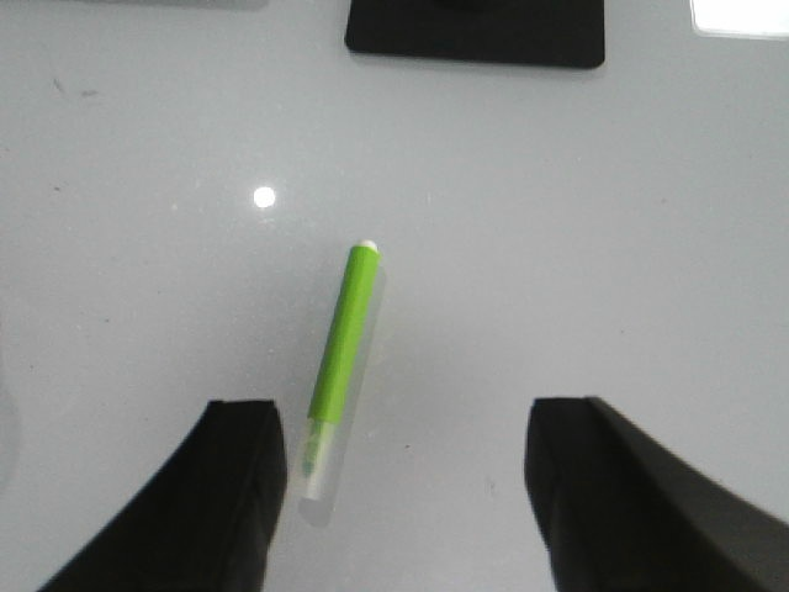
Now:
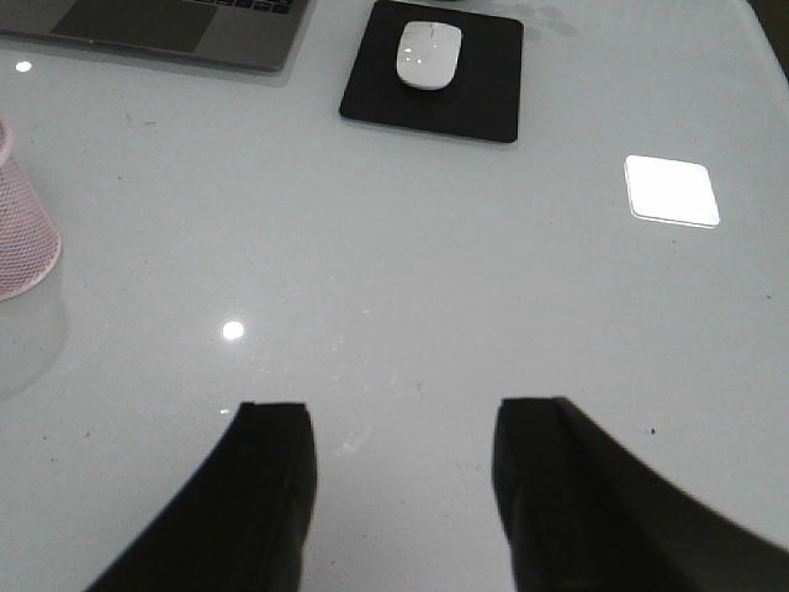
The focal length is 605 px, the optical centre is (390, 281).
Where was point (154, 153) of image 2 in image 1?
[99, 144]
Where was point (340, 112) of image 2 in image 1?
[347, 44]
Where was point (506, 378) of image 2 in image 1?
hidden
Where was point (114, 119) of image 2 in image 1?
[38, 93]
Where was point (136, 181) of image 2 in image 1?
[80, 194]
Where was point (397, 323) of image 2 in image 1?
[451, 390]
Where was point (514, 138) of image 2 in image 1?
[600, 62]
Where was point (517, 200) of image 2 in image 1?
[607, 168]
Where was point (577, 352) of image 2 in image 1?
[704, 414]
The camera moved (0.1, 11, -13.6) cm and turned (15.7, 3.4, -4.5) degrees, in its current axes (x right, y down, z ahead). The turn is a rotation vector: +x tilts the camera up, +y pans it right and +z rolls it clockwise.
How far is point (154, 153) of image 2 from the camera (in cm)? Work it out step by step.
In image 1: (99, 144)
Lens distortion: small
With the camera's turn undone = (99, 144) rotated by (-15.7, -3.4, 4.5) degrees = (68, 287)
Shift in y = 287 - 153 = 134 px
Pixels from centre = 287 - 281 = 6 px
Depth = (focal length * move down - pixels from centre * move ahead) / shift = (605 * 11 - 6 * (-13.6)) / 134 = (6655 - (-81.6)) / 134 = 6736.6 / 134 = 50.3 cm
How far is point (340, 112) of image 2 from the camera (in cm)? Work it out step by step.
In image 1: (347, 44)
Lens distortion: small
With the camera's turn undone = (347, 44) rotated by (-15.7, -3.4, 4.5) degrees = (326, 216)
Shift in y = 216 - 112 = 104 px
Pixels from centre = 216 - 281 = -65 px
Depth = (focal length * move down - pixels from centre * move ahead) / shift = (605 * 11 - (-65) * (-13.6)) / 104 = (6655 - 884) / 104 = 5771 / 104 = 55.5 cm
